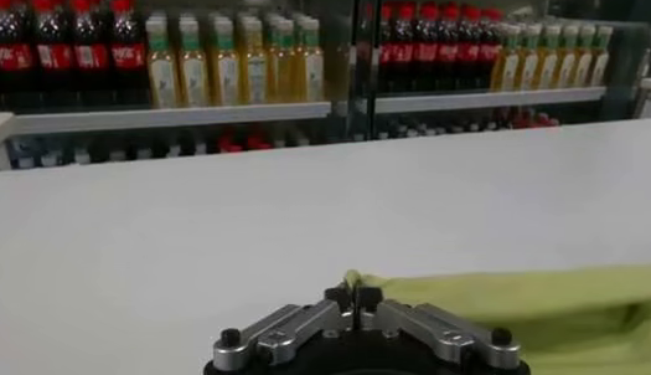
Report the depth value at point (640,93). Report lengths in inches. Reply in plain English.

From where the picture was taken, point (640,93) is about 49.5 in away.

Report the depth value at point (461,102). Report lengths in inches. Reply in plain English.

From where the picture was taken, point (461,102) is about 47.1 in away.

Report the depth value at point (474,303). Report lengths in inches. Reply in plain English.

From where the picture was taken, point (474,303) is about 10.8 in away.

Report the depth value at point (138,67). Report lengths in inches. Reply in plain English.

From where the picture was taken, point (138,67) is about 35.9 in away.

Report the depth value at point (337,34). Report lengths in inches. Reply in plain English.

From where the picture was taken, point (337,34) is about 38.5 in away.

